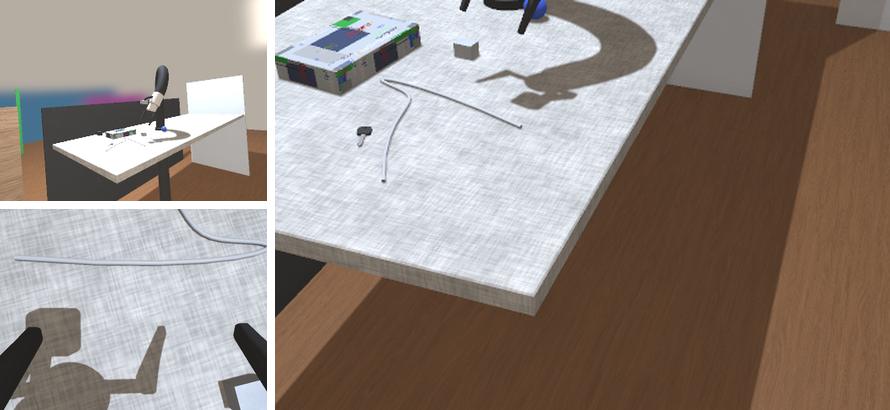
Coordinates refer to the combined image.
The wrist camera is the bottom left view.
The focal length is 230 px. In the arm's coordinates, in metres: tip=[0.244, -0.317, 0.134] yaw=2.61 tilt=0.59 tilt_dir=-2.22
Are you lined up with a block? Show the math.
Block: pixel (247, 395)
Spot straight below the gripper: (129, 333)
Offset right in the image ≈ 0.094 m
Offset up in the image ≈ -0.051 m
Image right, in the arm's axes = (cos(yaw), sin(yaw)) = (cos(2.61), sin(2.61)) = (-0.862, 0.507)
Image up, in the arm's axes = (-sin(yaw), cos(yaw)) = (-0.507, -0.862)
Move = offset right × image right + offset up × image up = 0.094 × (-0.862, 0.507) + (-0.051) × (-0.507, -0.862) = (-0.055, 0.092) m
New position = tip + move = (0.244, -0.317) + (-0.055, 0.092) = (0.189, -0.225) m
Length of the move = √((-0.055)² + 0.092²) = 0.107 m
Lined up (within 0.02 m)? 0.107 ≥ 0.02, so no
